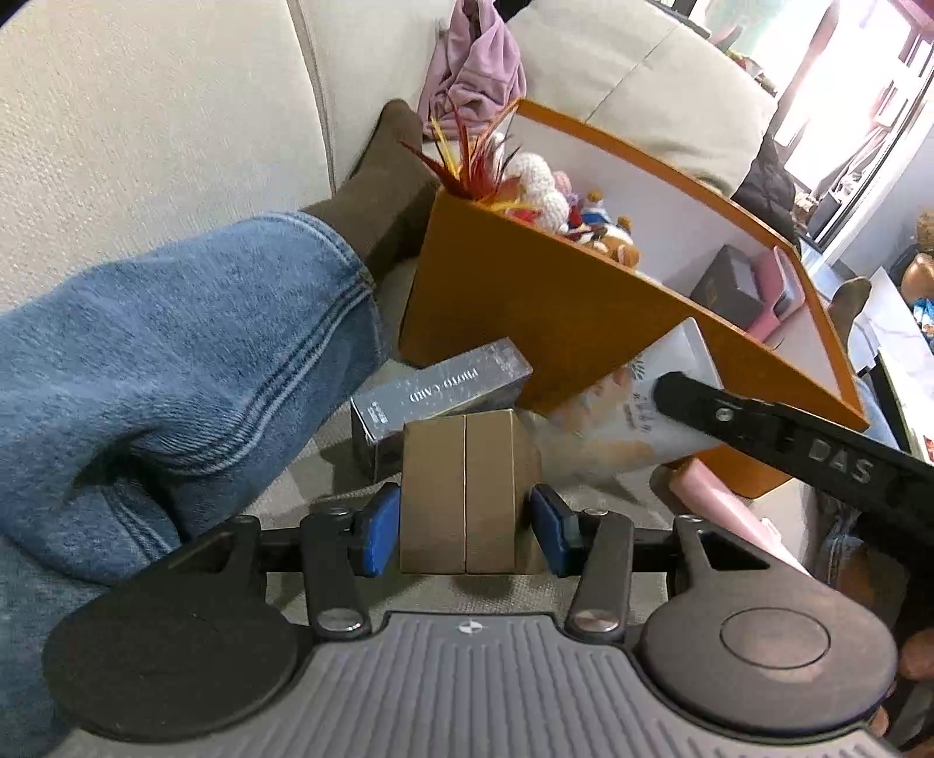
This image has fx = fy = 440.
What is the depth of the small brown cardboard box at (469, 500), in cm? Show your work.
Real size ≈ 5.1 cm
Opposite edges: (467, 415), (472, 573)
Apparent size = √((472 − 467)² + (573 − 415)²) = 158 px
Distance = focal length × real size ÷ apparent size = 440 × 5.1 ÷ 158 = 14.2 cm
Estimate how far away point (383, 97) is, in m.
0.39
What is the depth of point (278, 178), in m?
0.28
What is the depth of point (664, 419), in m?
0.17
